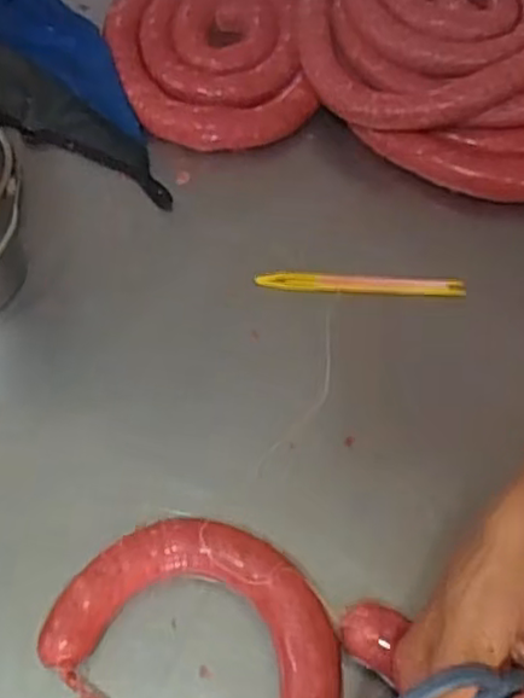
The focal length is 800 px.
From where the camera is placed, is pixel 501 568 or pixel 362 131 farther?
pixel 362 131

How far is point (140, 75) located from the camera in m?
0.782

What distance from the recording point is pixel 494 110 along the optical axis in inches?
29.84

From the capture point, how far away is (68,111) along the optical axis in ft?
2.537

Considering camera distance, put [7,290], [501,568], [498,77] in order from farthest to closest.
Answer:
[498,77]
[7,290]
[501,568]

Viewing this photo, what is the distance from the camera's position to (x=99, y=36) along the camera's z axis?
0.805m

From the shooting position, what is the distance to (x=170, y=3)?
2.768 feet

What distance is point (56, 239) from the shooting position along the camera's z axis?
69.6 cm

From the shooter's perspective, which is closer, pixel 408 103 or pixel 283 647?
pixel 283 647

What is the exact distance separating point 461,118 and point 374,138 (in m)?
0.083

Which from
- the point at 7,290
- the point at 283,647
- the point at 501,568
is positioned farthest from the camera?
the point at 7,290

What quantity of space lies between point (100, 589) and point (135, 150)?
41.5 cm

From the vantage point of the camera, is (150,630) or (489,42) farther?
(489,42)

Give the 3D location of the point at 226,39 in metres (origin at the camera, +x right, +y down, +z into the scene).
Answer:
(-0.039, -0.335, 0.850)

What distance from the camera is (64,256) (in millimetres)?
690

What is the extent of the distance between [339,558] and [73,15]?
60.3 centimetres

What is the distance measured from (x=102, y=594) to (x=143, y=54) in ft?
1.756

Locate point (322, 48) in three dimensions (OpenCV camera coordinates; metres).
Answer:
(0.061, -0.300, 0.788)

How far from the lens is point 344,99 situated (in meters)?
0.775

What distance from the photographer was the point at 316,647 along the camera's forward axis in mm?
516

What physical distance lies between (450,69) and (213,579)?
1.695 feet

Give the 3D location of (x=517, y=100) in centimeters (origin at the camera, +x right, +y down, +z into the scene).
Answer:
(24.3, -23.7, 76.3)

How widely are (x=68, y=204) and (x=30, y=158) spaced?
71 mm
